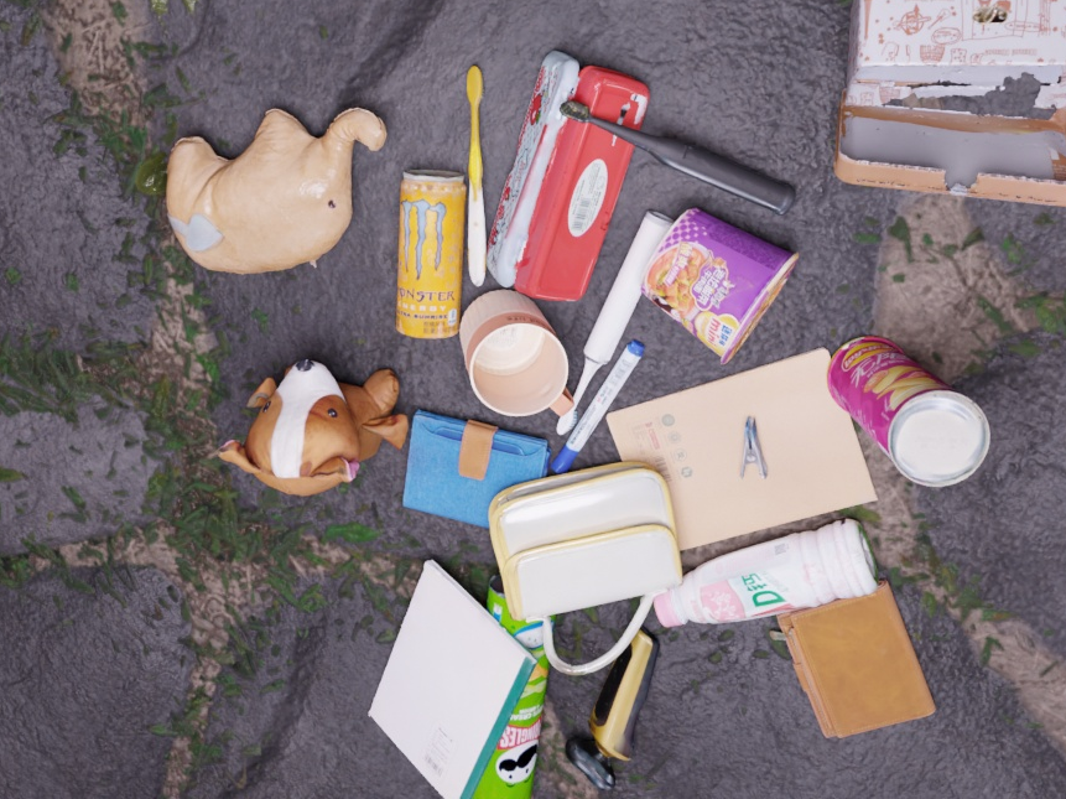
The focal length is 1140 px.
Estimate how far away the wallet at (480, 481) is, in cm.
107.5
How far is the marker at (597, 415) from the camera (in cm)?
104.1
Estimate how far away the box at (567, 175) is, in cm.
98.0
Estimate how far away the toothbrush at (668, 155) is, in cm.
92.7
